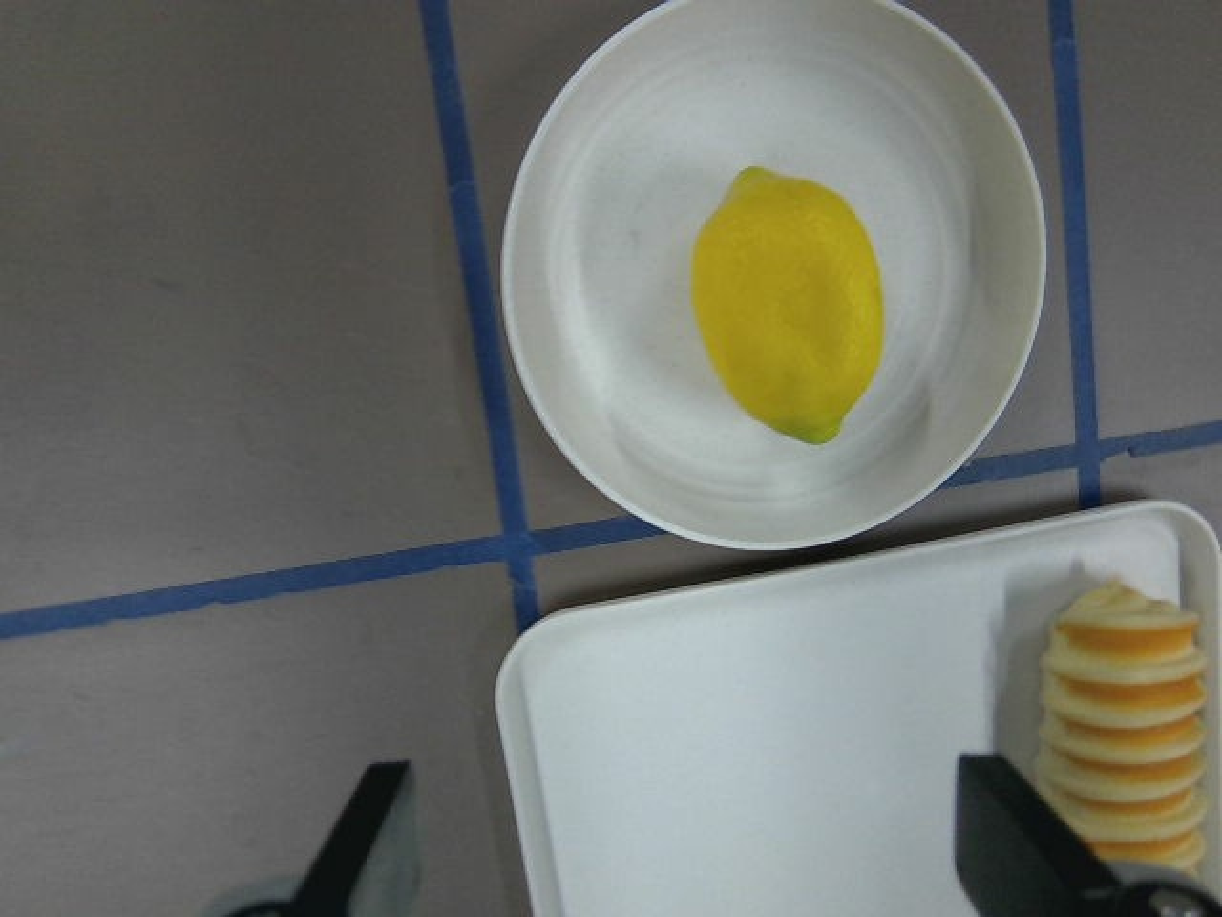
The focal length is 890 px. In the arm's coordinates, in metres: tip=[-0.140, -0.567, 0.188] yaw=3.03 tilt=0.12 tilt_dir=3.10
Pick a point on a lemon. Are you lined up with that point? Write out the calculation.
Lemon: at (787, 285)
Going straight down, the gripper lands at: (590, 556)
Error right in the image ≈ 0.059 m
Error up in the image ≈ 0.098 m
Image right, in the arm's axes = (cos(yaw), sin(yaw)) = (cos(3.03), sin(3.03)) = (-0.994, 0.111)
Image up, in the arm's axes = (-sin(yaw), cos(yaw)) = (-0.111, -0.994)
Move = error right × image right + error up × image up = 0.059 × (-0.994, 0.111) + 0.098 × (-0.111, -0.994) = (-0.070, -0.091) m
New position = tip + move = (-0.140, -0.567) + (-0.070, -0.091) = (-0.210, -0.658) m
Length of the move = √((-0.070)² + (-0.091)²) = 0.115 m
Lined up (within 0.02 m)? 0.115 ≥ 0.02, so no
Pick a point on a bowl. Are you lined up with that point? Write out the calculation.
Bowl: at (842, 94)
Going straight down, the gripper lands at: (590, 556)
Error right in the image ≈ 0.096 m
Error up in the image ≈ 0.172 m
Image right, in the arm's axes = (cos(yaw), sin(yaw)) = (cos(3.03), sin(3.03)) = (-0.994, 0.111)
Image up, in the arm's axes = (-sin(yaw), cos(yaw)) = (-0.111, -0.994)
Move = error right × image right + error up × image up = 0.096 × (-0.994, 0.111) + 0.172 × (-0.111, -0.994) = (-0.115, -0.160) m
New position = tip + move = (-0.140, -0.567) + (-0.115, -0.160) = (-0.255, -0.727) m
Length of the move = √((-0.115)² + (-0.160)²) = 0.197 m
Lined up (within 0.02 m)? 0.197 ≥ 0.02, so no
